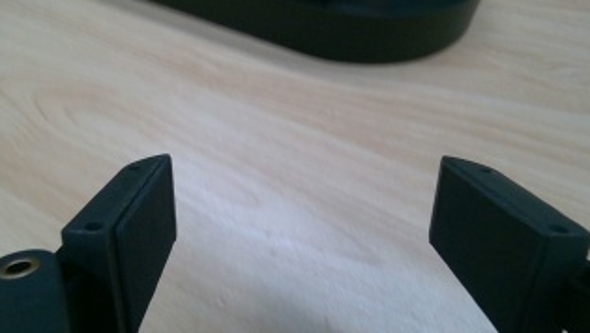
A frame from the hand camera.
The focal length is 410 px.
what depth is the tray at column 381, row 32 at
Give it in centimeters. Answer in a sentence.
The tray at column 381, row 32 is at a depth of 20.0 cm.
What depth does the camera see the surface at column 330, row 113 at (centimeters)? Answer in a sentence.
From where the picture was taken, the surface at column 330, row 113 is about 19.2 cm away.
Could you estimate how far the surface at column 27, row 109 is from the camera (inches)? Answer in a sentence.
Relative to the camera, the surface at column 27, row 109 sits at a depth of 7.2 in.
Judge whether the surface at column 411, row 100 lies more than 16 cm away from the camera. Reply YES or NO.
YES
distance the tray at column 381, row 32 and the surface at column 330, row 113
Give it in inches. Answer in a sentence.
As the crow flies, the tray at column 381, row 32 to the surface at column 330, row 113 is 1.9 in.
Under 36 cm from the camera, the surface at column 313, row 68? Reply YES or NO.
YES
